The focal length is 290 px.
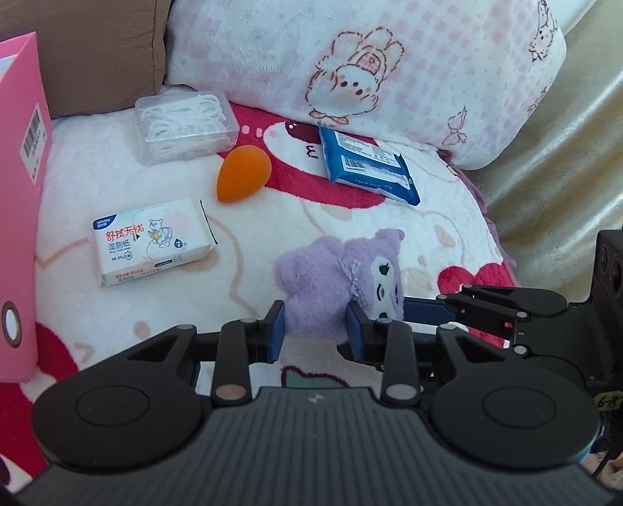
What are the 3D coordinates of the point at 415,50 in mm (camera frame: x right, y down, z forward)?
(119, -224, 274)

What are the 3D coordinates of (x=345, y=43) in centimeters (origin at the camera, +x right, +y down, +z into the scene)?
(3.2, -19.9, 24.5)

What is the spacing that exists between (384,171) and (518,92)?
331mm

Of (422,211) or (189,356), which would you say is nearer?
(189,356)

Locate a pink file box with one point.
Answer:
[19, 195]

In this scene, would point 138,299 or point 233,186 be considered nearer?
point 138,299

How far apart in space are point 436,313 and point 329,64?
0.835ft

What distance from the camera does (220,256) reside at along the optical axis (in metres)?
0.206

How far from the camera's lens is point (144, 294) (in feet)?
0.555

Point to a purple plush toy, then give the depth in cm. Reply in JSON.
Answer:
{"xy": [338, 284], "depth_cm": 14.9}

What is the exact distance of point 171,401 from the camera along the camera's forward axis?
0.170 ft

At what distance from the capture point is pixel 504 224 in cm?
67.8

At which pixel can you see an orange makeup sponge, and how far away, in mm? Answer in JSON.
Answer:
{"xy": [243, 175], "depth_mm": 221}

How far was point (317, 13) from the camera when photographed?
8.27 inches

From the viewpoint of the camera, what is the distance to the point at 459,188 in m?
0.415

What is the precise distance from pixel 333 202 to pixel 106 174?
8.23 inches

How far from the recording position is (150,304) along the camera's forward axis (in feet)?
0.550

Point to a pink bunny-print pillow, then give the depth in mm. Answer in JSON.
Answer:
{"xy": [370, 70], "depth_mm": 283}

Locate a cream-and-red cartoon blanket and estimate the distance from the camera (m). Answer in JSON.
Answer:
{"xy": [241, 273], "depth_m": 0.208}

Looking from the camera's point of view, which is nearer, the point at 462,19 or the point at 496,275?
the point at 462,19

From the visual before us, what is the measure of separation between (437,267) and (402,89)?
0.222m

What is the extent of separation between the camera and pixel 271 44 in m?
0.227

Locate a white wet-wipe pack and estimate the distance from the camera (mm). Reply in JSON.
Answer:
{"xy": [153, 241], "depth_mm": 170}
